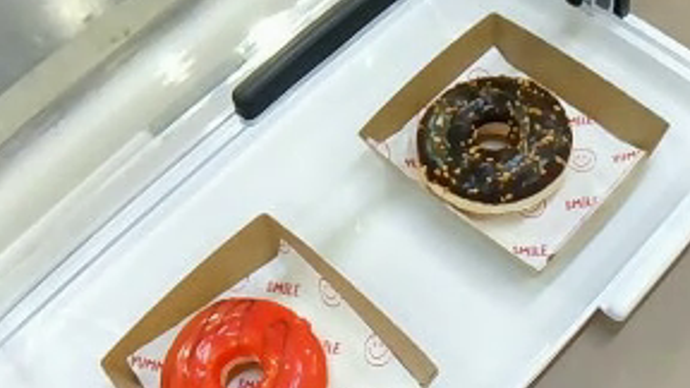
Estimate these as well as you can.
The chocolate donut near [494, 135] width? Tell me briefly. Answer: Something like 9.0cm.
What is the distance between the camera and the chocolate donut near [494, 135]? Answer in a sentence. Answer: The depth is 51.5cm.
